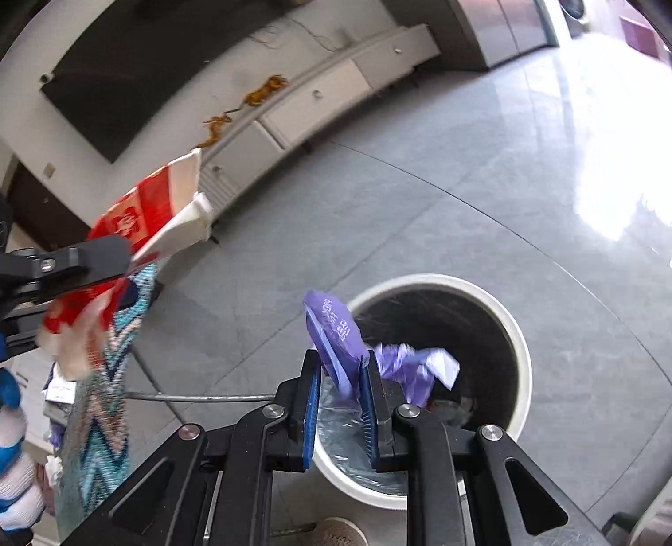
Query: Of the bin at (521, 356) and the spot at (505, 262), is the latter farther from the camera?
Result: yes
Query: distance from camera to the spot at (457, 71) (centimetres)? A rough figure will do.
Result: ~122 centimetres
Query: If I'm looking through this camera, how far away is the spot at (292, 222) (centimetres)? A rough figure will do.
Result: ~107 centimetres
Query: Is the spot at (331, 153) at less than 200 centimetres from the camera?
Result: yes
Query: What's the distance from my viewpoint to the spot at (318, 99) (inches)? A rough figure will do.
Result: ~47 inches
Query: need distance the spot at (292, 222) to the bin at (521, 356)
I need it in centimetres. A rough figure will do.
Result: ~99 centimetres
